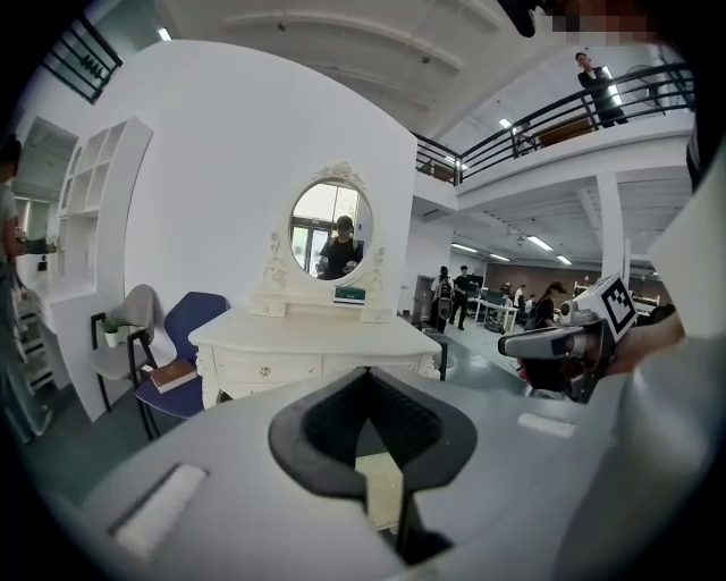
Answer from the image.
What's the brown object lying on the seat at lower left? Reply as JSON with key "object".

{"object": "book"}

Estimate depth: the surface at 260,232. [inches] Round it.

31 in

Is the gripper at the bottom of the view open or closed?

Partly open

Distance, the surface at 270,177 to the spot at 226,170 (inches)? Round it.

11 in

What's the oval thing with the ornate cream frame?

It's a mirror.

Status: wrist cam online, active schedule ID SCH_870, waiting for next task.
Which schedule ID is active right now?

The active schedule ID is SCH_870.

